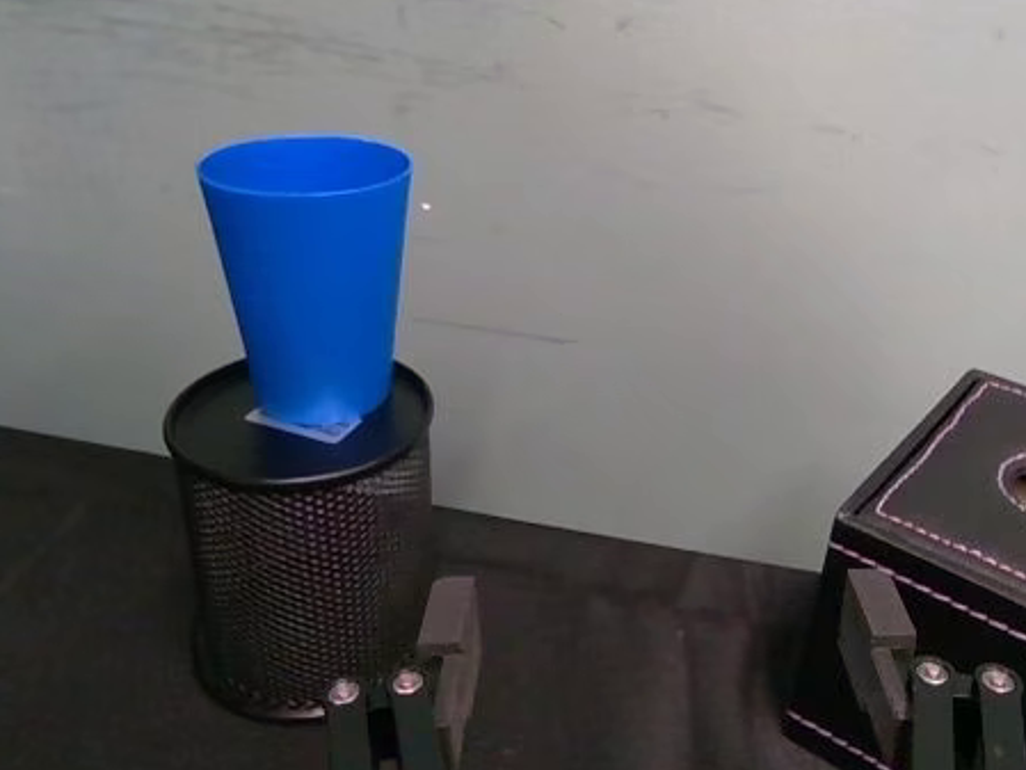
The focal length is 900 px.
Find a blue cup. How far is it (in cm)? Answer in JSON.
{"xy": [311, 279], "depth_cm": 25.9}
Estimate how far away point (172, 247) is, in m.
0.69
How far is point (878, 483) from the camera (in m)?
0.28
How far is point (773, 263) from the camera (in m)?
0.59
